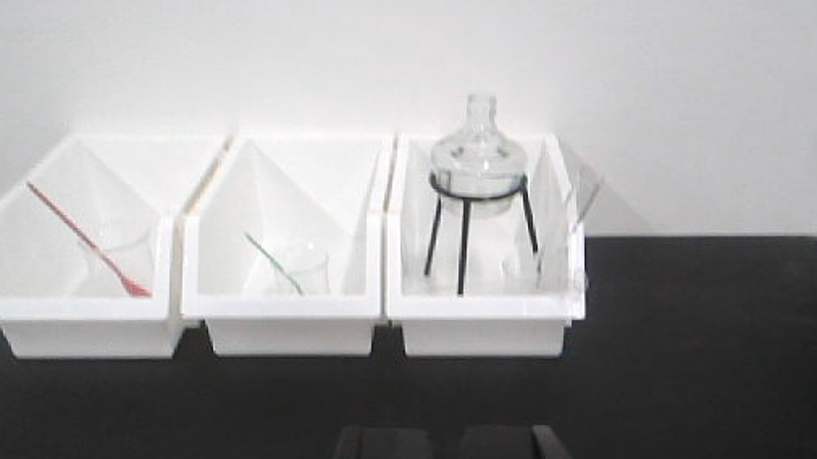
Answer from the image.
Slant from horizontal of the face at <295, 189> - 78°
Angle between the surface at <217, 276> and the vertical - 6°
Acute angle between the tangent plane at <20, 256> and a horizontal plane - 75°
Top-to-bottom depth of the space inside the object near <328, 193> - 105 millimetres
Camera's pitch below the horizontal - 27°
